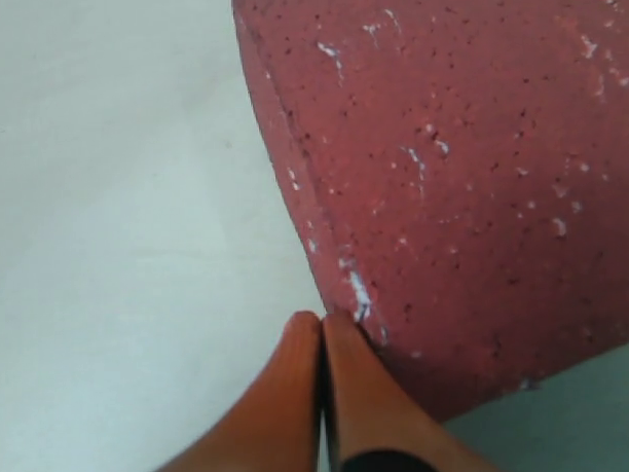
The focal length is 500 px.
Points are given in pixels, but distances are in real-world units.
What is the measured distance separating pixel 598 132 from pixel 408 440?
8.4 cm

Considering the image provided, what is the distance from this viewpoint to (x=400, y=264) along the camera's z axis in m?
0.108

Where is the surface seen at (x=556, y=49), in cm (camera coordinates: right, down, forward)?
(5.6, -4.3, 11.7)

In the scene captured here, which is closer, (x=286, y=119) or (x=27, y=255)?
(x=286, y=119)

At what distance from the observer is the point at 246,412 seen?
7.7cm

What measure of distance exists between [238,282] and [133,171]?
57mm

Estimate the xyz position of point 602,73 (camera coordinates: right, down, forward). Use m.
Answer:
(0.066, -0.037, 0.115)

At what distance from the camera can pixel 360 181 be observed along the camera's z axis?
0.113 m

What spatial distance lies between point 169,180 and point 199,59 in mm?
53

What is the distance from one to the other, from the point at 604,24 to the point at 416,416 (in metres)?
0.103

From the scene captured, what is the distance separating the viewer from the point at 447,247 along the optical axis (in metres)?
0.108

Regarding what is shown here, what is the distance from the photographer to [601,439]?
154 millimetres

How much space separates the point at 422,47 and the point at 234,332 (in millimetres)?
102

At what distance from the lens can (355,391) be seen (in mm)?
82

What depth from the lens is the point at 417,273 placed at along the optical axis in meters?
0.108

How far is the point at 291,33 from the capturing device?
0.403 feet

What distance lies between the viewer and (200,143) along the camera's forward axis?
18.6 cm

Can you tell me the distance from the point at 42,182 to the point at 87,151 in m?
0.019

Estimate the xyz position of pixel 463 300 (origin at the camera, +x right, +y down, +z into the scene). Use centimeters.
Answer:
(3.1, 1.3, 10.6)

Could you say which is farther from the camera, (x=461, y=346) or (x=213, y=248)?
(x=213, y=248)

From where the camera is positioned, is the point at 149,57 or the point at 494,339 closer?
the point at 494,339
